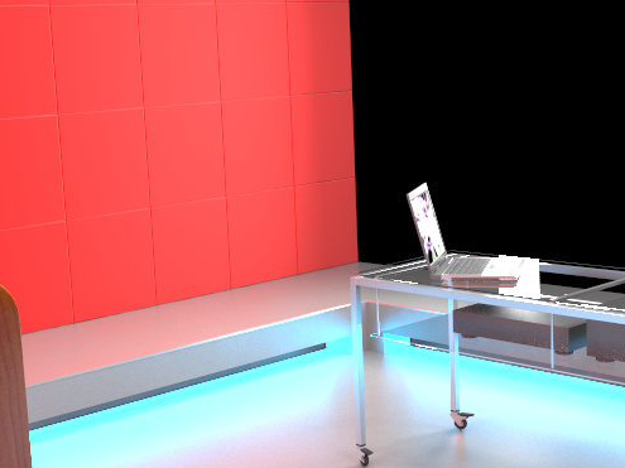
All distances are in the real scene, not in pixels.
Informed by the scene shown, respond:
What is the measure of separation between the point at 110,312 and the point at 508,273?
240 centimetres

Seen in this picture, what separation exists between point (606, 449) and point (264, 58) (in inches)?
114

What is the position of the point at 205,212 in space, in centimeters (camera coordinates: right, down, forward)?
(-56, -11, 582)

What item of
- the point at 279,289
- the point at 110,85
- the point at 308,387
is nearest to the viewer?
the point at 308,387

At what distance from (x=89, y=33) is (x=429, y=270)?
7.73ft

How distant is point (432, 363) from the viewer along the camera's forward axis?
530 cm

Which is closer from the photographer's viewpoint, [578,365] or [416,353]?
[578,365]

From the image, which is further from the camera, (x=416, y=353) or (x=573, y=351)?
(x=416, y=353)

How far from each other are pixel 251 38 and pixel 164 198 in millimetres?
1012

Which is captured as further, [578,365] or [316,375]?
[316,375]

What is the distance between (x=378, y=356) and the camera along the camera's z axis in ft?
17.9

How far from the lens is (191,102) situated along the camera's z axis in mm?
5698

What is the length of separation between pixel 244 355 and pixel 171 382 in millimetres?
421

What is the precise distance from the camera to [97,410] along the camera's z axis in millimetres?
4697

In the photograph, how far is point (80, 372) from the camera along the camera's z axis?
4382 mm

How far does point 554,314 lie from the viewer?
3678 millimetres

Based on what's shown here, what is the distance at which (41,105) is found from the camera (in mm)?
5073

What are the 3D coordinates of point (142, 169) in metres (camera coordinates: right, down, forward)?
(-0.84, -0.32, 5.51)

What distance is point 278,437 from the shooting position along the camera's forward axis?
14.1ft

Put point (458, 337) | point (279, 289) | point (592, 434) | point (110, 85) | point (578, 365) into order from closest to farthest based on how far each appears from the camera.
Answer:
point (578, 365) < point (458, 337) < point (592, 434) < point (110, 85) < point (279, 289)

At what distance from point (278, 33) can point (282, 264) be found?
1.26 meters

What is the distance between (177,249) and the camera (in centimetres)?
570

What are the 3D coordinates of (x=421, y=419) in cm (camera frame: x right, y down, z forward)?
(43, 73, 448)
